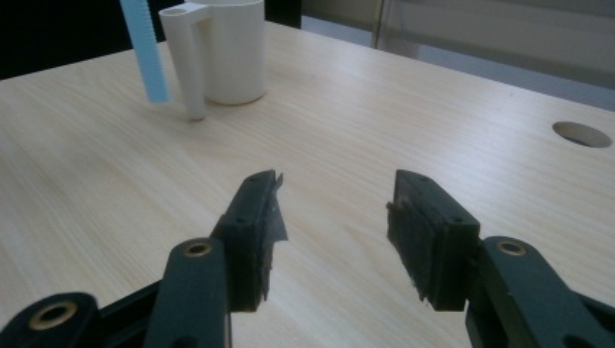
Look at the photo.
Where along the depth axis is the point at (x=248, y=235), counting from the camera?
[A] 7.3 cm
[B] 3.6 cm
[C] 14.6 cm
A
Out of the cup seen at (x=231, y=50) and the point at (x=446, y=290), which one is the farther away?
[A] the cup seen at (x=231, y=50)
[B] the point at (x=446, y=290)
A
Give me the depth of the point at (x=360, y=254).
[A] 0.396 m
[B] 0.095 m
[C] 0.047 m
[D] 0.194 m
D
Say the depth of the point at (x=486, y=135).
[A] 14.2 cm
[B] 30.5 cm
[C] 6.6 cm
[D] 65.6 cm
B
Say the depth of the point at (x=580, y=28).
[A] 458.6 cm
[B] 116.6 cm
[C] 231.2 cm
B
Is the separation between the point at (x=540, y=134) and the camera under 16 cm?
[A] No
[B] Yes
A
